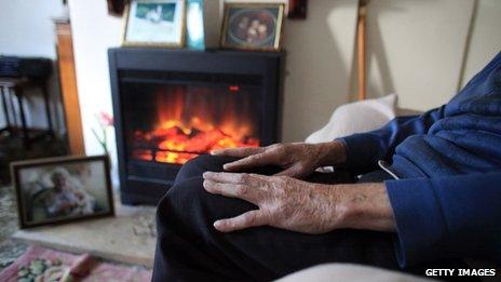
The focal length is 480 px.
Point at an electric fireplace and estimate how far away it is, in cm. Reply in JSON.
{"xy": [187, 109], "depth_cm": 153.9}
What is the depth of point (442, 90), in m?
1.441
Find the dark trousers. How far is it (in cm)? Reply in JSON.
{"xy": [249, 244], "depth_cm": 66.2}
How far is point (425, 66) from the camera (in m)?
1.425
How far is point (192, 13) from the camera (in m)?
1.403
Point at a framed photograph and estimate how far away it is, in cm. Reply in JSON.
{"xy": [62, 189], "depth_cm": 145.1}
